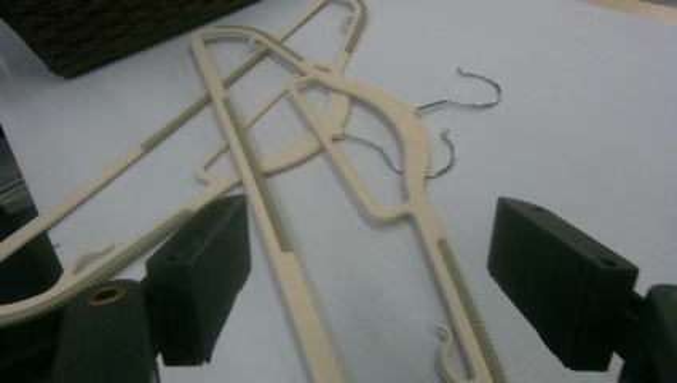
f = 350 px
Depth of the point at (269, 355) from the viewer?
A) 0.08 meters
B) 0.16 meters
C) 0.31 meters
D) 0.62 meters
Answer:
B
Depth of the point at (179, 323) from the viewer?
A) 0.04 meters
B) 0.07 meters
C) 0.02 meters
D) 0.01 meters
Answer:
B
Depth of the point at (385, 342) from the viewer?
A) 0.07 meters
B) 0.16 meters
Answer:
B
Depth of the point at (518, 281) from the viewer?
A) 0.09 meters
B) 0.13 meters
C) 0.19 meters
D) 0.27 meters
Answer:
A
Depth of the point at (490, 318) from the viewer?
A) 0.34 meters
B) 0.16 meters
Answer:
B
